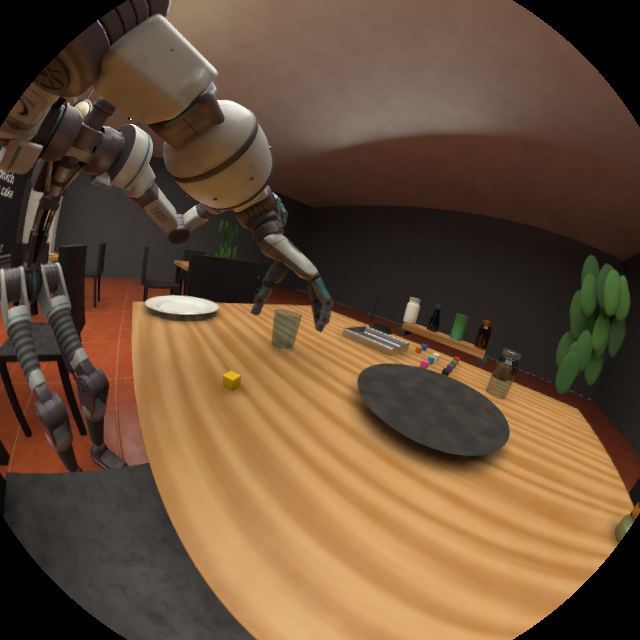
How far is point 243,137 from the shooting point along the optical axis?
0.621 feet

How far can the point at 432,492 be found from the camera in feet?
0.599

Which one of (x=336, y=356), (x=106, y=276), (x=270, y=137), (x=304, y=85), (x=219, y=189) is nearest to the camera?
(x=219, y=189)

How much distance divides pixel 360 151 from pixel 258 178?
440.2 cm

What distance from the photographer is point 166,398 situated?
250 millimetres

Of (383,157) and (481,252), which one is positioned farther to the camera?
(481,252)

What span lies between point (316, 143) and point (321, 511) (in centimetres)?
478.5

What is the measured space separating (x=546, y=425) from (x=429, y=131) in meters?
3.680

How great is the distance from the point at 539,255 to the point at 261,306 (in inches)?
242.98

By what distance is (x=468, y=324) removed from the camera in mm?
4734

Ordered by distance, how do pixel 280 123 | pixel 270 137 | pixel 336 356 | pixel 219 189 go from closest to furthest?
pixel 219 189 < pixel 336 356 < pixel 280 123 < pixel 270 137

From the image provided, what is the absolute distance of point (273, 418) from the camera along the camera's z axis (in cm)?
28.3

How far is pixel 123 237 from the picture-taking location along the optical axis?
13.212 feet

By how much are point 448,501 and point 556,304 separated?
238.39 inches

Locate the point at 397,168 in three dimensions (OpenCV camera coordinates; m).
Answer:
(1.572, -3.074, 3.662)

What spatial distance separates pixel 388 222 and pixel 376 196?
92.8 cm

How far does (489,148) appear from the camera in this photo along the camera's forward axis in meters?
1.911

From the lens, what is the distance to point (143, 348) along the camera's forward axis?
35.1cm

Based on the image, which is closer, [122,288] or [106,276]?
[122,288]

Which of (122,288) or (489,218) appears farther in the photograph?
(489,218)

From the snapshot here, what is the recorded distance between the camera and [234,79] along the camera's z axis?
5.197 feet

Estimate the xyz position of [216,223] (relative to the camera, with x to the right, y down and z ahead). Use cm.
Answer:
(-312.6, -291.4, 587.8)

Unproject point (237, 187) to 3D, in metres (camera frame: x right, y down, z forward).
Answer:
(-0.109, -0.175, 0.248)
